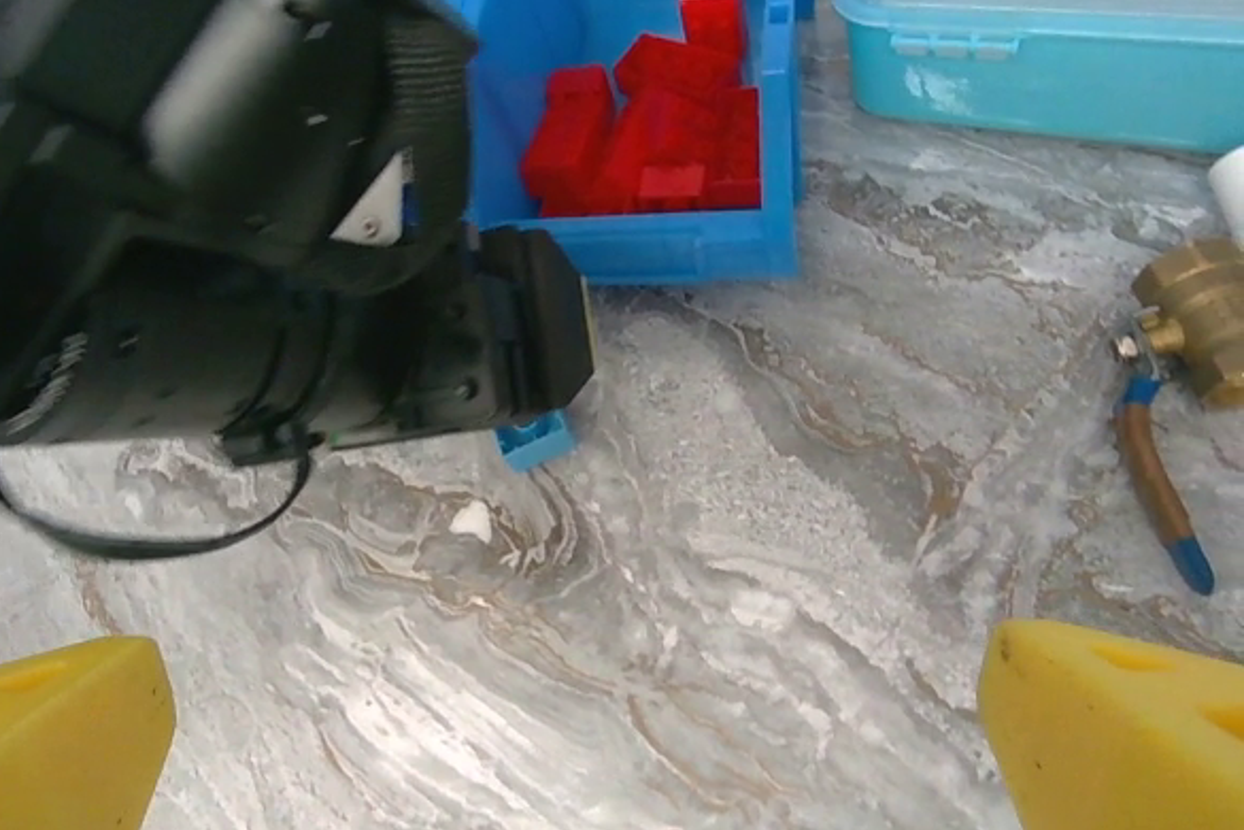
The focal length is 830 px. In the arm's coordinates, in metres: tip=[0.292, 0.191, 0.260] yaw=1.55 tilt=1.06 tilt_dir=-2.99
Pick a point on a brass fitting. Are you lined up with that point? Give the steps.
Brass fitting: pixel (1191, 322)
Where the gripper would land, going straight down: (785, 827)
Offset right in the picture ≈ 0.174 m
Offset up in the picture ≈ 0.154 m
Picture right, in the arm's axes = (cos(yaw), sin(yaw)) = (cos(1.55), sin(1.55)) = (0.021, 1.000)
Picture up, in the arm's axes = (-sin(yaw), cos(yaw)) = (-1.000, 0.021)
Move = offset right × picture right + offset up × picture up = 0.174 × (0.021, 1.000) + 0.154 × (-1.000, 0.021) = (-0.150, 0.177) m
New position = tip + move = (0.292, 0.191) + (-0.150, 0.177) = (0.142, 0.368) m
Length of the move = √((-0.150)² + 0.177²) = 0.232 m
Lined up (within 0.02 m)? 0.232 ≥ 0.02, so no
